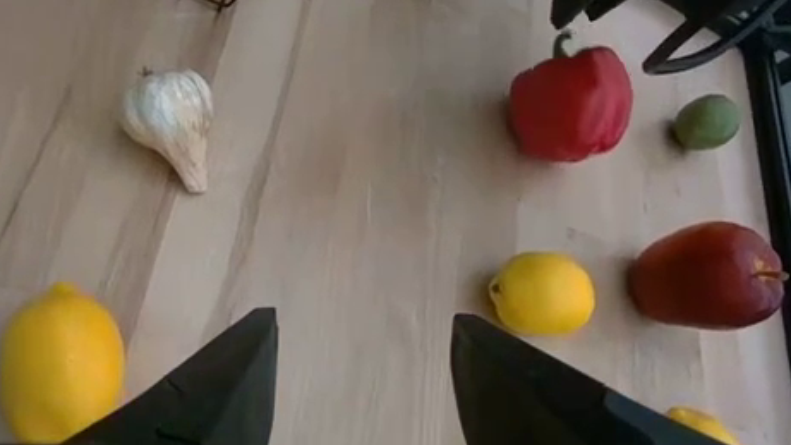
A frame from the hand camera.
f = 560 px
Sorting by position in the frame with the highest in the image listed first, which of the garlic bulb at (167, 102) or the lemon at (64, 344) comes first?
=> the garlic bulb
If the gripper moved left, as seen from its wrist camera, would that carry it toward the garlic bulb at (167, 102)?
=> yes
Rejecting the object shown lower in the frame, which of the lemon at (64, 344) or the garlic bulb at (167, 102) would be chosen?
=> the garlic bulb
